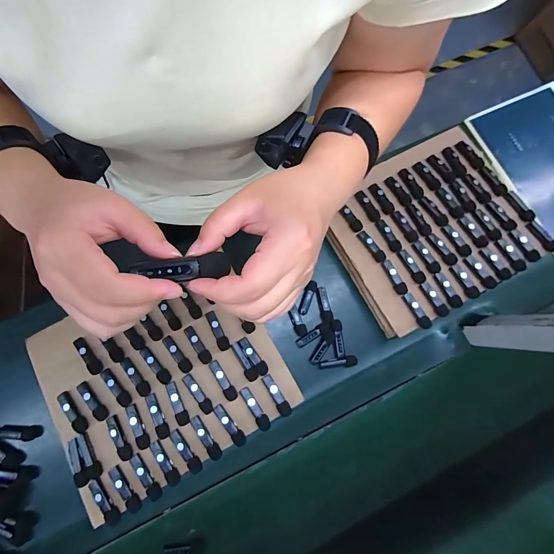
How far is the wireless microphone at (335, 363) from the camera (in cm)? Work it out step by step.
Edge pixels: (318, 363), (358, 361)
Physical span across the line of sight ≈ 7.2 cm
Span in pixels = √((358 − 318)² + (363 − 361)²) = 40 px
Focal length ≈ 320 px
Depth = focal length × physical span ÷ span in pixels = 320 × 7.2 ÷ 40 = 57.6 cm
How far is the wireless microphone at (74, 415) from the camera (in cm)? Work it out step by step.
Edge pixels: (60, 394), (85, 432)
Physical span across the line of sight ≈ 6.8 cm
Span in pixels = √((85 − 60)² + (432 − 394)²) = 45 px
Depth = focal length × physical span ÷ span in pixels = 320 × 6.8 ÷ 45 = 48.4 cm
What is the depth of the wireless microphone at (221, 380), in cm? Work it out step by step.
Edge pixels: (212, 360), (234, 400)
Physical span across the line of sight ≈ 7.0 cm
Span in pixels = √((234 − 212)² + (400 − 360)²) = 46 px
Depth = focal length × physical span ÷ span in pixels = 320 × 7.0 ÷ 46 = 48.7 cm
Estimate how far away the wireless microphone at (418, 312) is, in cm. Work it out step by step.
Edge pixels: (405, 293), (428, 328)
Physical span across the line of sight ≈ 7.1 cm
Span in pixels = √((428 − 405)² + (328 − 293)²) = 42 px
Depth = focal length × physical span ÷ span in pixels = 320 × 7.1 ÷ 42 = 54.1 cm
